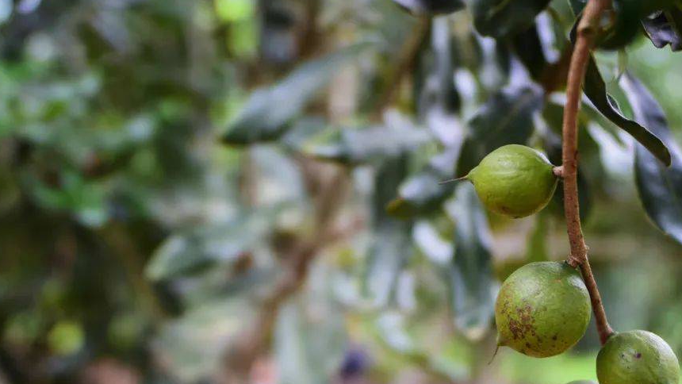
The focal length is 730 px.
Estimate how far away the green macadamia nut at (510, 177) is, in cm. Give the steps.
Opposite edges: (485, 206), (547, 156)
True size ≈ 3.4 cm
Size in pixels = √((547 − 485)² + (206 − 156)²) = 80 px
Distance from the camera = focal length × true size ÷ size in pixels = 730 × 3.4 ÷ 80 = 31.0 cm
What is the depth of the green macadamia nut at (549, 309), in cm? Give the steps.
Opposite edges: (494, 309), (592, 309)
True size ≈ 4.2 cm
Size in pixels = 592 − 494 = 98 px
Distance from the camera = focal length × true size ÷ size in pixels = 730 × 4.2 ÷ 98 = 31.3 cm
